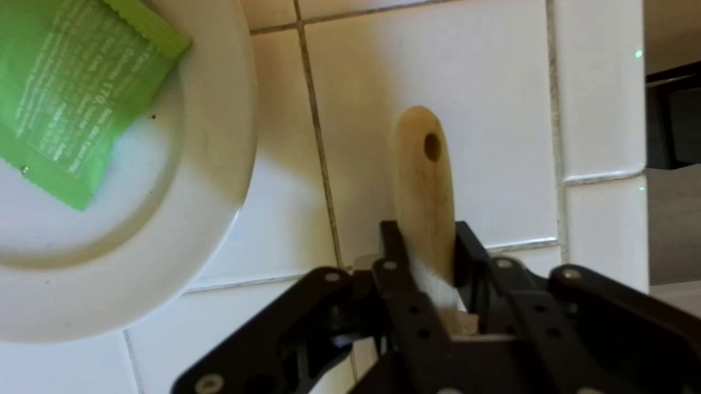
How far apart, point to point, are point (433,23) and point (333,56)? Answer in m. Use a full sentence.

The estimated distance from point (333,56) to point (433,23) is 0.044 meters.

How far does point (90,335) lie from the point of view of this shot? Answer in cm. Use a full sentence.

From the viewpoint of this photo, point (90,335) is 18.0 centimeters away.

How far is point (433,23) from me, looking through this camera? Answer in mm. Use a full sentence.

The camera is separated from point (433,23) by 170 millimeters.

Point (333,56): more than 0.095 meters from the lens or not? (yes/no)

Yes.

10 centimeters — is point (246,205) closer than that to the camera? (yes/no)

No.

